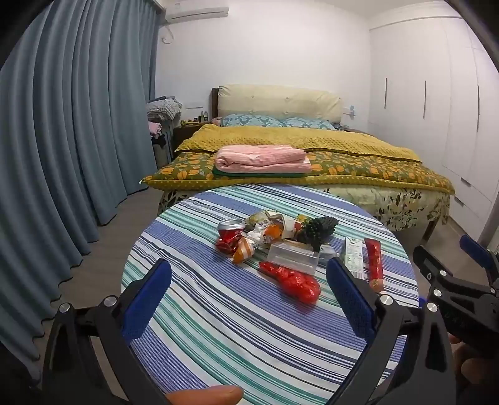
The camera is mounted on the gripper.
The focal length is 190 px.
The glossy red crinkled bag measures 3.9 cm across.
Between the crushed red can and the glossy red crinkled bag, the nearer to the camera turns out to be the glossy red crinkled bag.
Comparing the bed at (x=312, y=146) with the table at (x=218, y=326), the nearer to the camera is the table.
